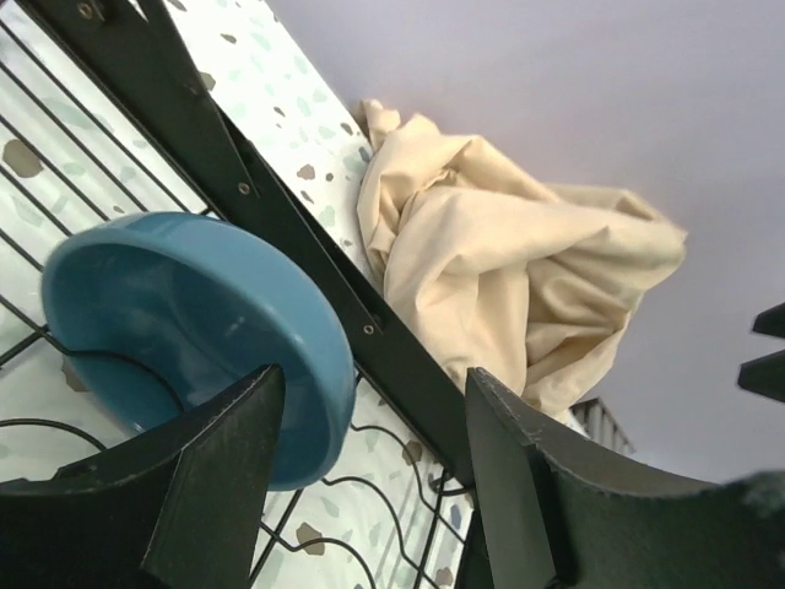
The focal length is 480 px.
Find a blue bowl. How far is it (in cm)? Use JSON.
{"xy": [185, 333], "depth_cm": 19.9}
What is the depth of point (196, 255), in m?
0.128
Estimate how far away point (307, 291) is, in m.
0.147
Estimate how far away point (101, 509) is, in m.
0.057
